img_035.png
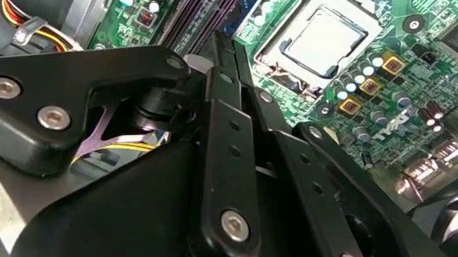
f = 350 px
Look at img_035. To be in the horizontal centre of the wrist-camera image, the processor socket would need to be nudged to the left.
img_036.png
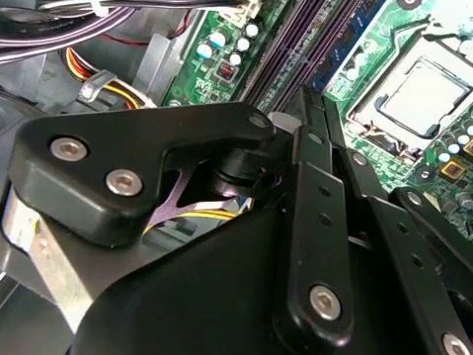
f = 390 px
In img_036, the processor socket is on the right.
